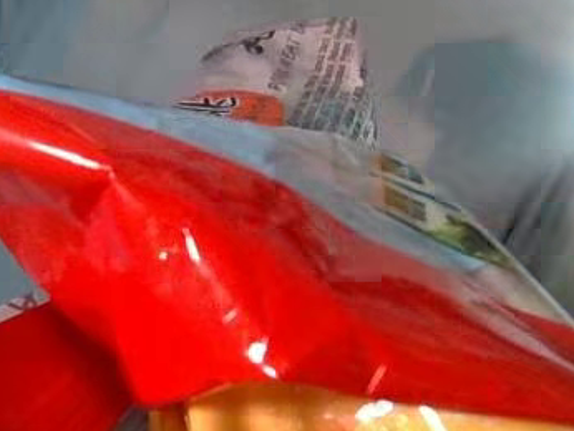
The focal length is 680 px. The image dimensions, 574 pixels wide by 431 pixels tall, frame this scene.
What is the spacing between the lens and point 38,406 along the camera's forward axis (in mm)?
62

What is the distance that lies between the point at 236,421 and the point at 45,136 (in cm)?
3.0

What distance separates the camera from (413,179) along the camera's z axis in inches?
3.50

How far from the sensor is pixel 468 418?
5.6 centimetres

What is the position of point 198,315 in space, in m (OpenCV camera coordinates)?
(-0.007, 0.008, 0.055)

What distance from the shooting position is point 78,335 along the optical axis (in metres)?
0.068

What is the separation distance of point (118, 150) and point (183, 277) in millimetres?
13

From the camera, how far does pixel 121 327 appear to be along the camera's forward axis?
0.061 metres

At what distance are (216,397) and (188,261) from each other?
13mm

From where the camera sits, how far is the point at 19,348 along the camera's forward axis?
0.214 ft

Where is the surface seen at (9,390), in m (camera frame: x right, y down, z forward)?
(-0.027, 0.017, 0.062)

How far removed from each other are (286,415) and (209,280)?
14 mm

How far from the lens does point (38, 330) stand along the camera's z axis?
2.65 inches

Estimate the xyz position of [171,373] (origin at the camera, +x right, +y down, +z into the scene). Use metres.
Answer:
(-0.010, 0.014, 0.058)

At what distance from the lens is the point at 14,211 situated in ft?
0.206

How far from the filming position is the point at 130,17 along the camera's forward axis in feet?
0.840
